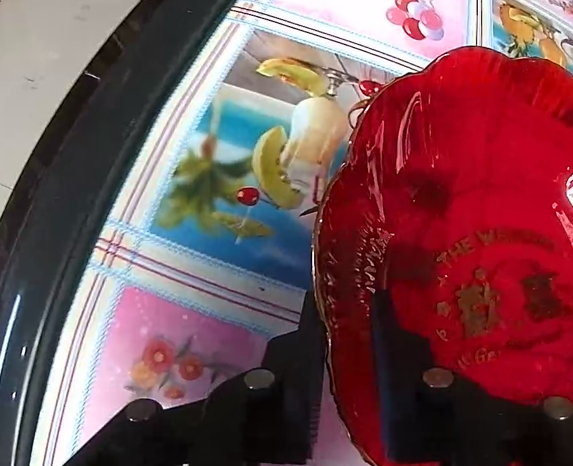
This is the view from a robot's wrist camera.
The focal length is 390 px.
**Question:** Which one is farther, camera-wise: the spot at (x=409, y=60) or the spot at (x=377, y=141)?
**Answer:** The spot at (x=409, y=60) lies farther out.

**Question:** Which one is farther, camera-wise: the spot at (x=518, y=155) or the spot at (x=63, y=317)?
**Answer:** The spot at (x=518, y=155) lies farther out.

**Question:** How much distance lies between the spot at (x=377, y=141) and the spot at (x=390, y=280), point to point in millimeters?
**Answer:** Straight line: 56 mm.

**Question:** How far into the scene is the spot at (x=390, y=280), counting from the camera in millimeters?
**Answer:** 152 mm or so.

